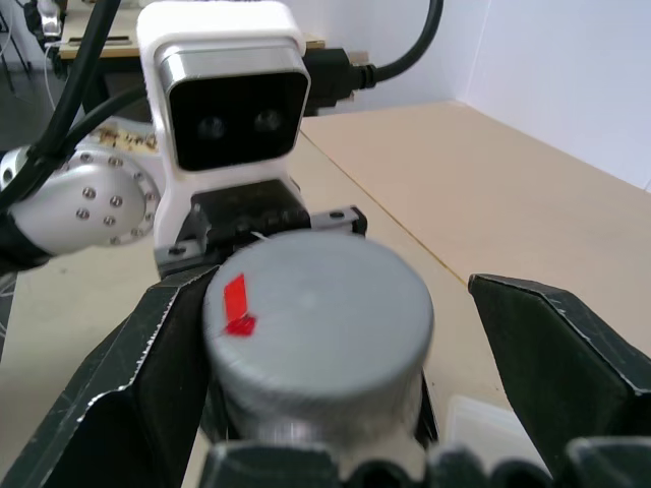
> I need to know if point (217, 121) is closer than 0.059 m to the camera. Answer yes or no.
No.
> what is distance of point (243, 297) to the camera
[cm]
Approximately 8.4 cm.
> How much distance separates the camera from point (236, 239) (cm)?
Approximately 12.9 cm.
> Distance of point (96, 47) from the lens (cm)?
Approximately 13.0 cm.
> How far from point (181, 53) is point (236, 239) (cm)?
Approximately 5.5 cm.
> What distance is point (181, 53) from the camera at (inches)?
Approximately 4.1 in.
